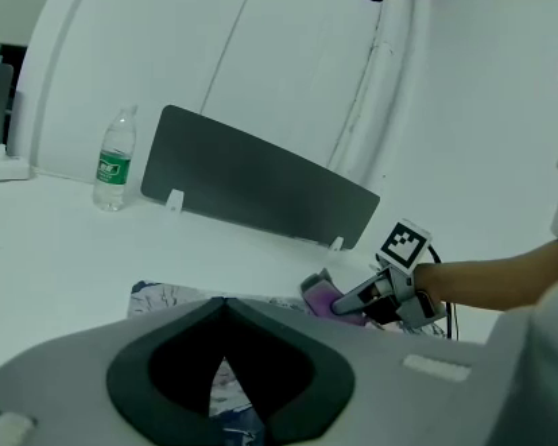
- how far the surface at (293,49) from the surface at (132,197)
Measure in centimetres. Just the number.
= 66.9
- what depth is the surface at (190,224) at
Measure in centimetres. Just the number.
= 45.9
- The surface at (306,146) from the surface at (301,132), distance in centimetres? Just the number.
= 5.4
- Depth reading at the surface at (132,197) in centimetres? Just the number.
= 42.2
- closer to camera: the surface at (306,146) or the surface at (245,115)?
= surface at (245,115)
- How far is the surface at (245,115) away from the surface at (190,224) in centimetres? Just the number.
= 37.2
- Tell me if the surface at (301,132) is beyond 41 cm from the camera.
= yes
- does the surface at (274,93) sit further than 100 cm away from the lens
= no
